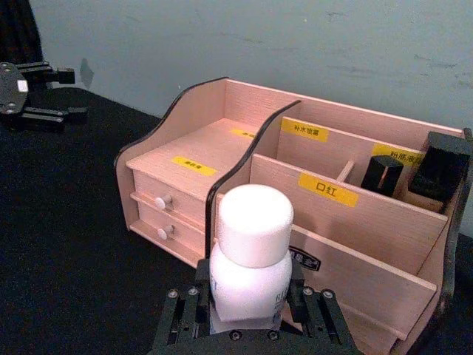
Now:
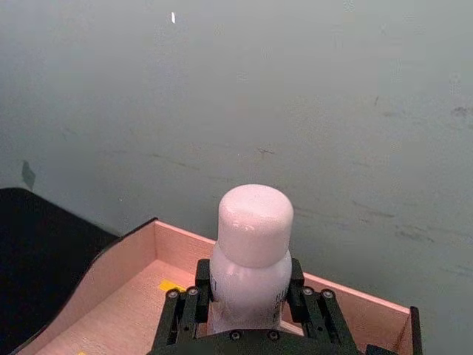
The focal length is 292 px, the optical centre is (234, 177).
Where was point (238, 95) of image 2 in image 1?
out of view
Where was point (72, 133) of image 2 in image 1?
[134, 21]
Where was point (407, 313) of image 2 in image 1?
[460, 132]
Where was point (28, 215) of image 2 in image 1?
[91, 105]
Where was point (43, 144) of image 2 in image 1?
[104, 38]
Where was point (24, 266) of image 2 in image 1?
[98, 136]
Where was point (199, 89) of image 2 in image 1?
out of view
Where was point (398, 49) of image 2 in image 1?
out of view
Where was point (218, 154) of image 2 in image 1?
[285, 24]
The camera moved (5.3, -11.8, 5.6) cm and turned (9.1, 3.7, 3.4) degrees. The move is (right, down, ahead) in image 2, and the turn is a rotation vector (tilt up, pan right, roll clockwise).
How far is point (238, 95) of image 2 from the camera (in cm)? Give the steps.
Same point in image 1: out of view, so can't triangulate
Depth ≈ 32.7 cm
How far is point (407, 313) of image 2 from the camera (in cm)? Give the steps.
Same point in image 1: (460, 132)
Lens distortion: small
Without the rotation = (460, 132) rotated by (-9.1, -3.7, -3.4) degrees = (427, 168)
Disparity in y = 168 − 313 = -145 px
Pixels from centre = 168 − 177 = -9 px
Depth = (focal length × move down − pixels from centre × move ahead) ÷ disparity = (292 × (-11.8) − (-9) × 5.6) ÷ (-145) = (-3445.6 − (-50.4)) ÷ (-145) = -3395.2 ÷ (-145) = 23.4 cm
